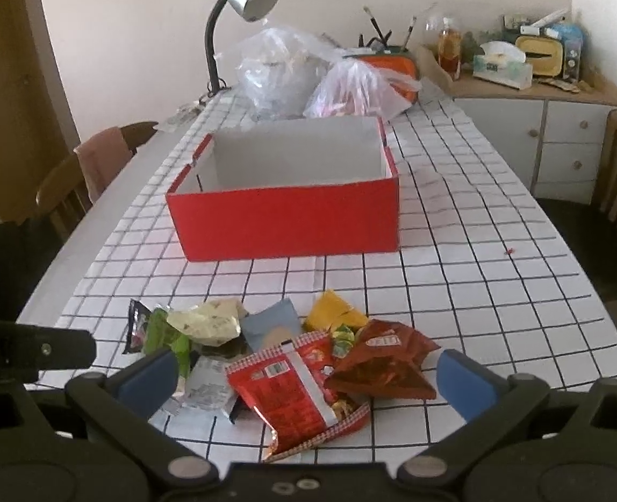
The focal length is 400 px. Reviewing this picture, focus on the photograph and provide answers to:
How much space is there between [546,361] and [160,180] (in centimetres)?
71.0

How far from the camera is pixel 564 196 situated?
3.531 feet

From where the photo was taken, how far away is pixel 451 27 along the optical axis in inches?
36.59

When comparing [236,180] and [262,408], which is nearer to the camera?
[262,408]

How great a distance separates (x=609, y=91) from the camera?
90.1 cm

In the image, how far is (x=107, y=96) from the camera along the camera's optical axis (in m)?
1.23

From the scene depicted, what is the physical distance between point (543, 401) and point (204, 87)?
1.35 meters

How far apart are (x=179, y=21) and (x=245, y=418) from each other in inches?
47.78

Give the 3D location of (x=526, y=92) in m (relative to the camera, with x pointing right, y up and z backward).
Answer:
(0.600, 0.440, -0.926)

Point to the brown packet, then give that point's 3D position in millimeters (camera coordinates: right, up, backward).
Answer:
(384,366), at (60, -90, -303)

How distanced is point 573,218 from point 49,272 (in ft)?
4.27

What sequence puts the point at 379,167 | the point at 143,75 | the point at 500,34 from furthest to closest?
1. the point at 143,75
2. the point at 500,34
3. the point at 379,167

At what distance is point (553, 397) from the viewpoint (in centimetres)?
7.4

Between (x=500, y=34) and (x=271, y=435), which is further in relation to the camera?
(x=500, y=34)

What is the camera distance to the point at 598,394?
6.7 centimetres

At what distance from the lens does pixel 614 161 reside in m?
0.93

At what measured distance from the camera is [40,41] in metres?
2.00

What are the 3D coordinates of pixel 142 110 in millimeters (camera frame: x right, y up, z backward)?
(-583, 496, -1263)

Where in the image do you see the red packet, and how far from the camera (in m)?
(299, 390), 0.316 m
